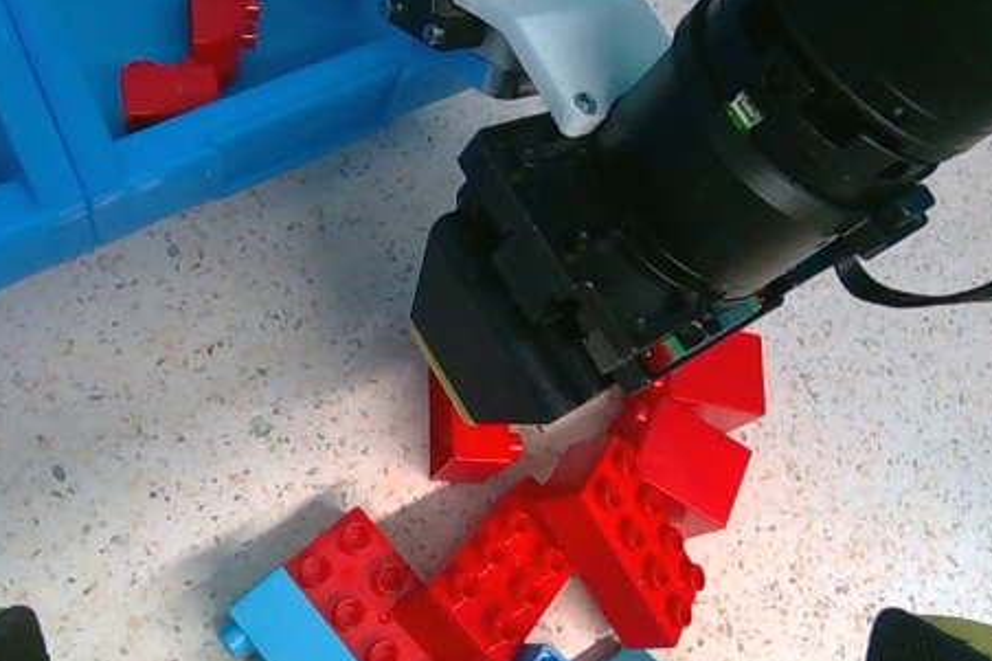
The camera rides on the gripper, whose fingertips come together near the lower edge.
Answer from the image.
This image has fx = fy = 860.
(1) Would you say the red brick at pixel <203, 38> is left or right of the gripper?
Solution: Left
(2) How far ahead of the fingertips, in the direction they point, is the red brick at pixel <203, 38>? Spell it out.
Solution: Twenty-five centimetres
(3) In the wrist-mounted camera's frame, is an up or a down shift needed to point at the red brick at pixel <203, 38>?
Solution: Up
